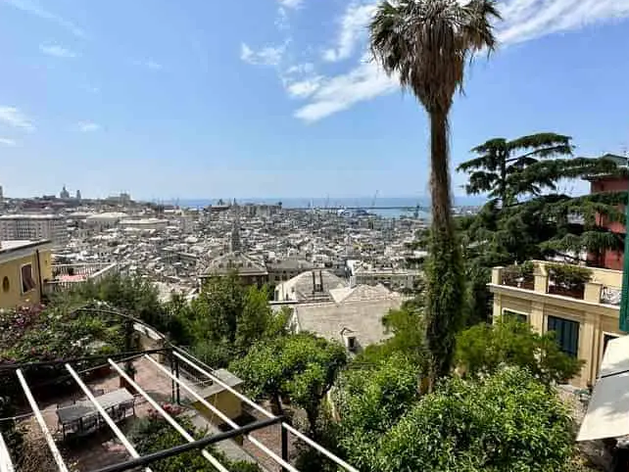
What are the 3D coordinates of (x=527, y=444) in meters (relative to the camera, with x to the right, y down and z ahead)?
(2.16, 2.10, 3.72)

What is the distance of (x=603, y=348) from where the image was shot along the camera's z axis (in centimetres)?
898

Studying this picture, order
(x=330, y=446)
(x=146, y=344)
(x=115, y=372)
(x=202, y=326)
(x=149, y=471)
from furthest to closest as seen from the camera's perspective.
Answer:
(x=202, y=326) → (x=146, y=344) → (x=115, y=372) → (x=330, y=446) → (x=149, y=471)

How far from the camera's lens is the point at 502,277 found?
1104cm

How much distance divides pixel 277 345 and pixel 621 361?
661 centimetres

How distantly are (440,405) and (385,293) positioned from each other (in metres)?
21.8

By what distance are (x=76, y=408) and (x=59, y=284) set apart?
1378cm

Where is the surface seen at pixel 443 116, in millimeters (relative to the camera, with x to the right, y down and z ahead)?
(2199, -2036, 6281)

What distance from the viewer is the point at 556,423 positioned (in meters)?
4.03

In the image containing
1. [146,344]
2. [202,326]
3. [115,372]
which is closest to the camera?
[115,372]

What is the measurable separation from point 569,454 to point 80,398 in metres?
7.96

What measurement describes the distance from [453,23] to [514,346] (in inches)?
247

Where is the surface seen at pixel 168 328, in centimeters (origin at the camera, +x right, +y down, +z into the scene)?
(-524, 333, 1381)

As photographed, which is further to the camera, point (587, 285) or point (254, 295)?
point (254, 295)

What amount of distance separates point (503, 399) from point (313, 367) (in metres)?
3.30

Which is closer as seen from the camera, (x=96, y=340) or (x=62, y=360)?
(x=62, y=360)

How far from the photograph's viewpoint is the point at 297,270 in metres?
67.6

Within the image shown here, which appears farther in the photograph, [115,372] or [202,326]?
[202,326]

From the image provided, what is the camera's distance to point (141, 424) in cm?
614

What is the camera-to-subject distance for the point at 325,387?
6941mm

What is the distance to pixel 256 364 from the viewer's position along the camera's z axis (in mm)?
7109

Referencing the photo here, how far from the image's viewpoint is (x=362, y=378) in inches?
219

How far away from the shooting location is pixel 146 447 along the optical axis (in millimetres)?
5567
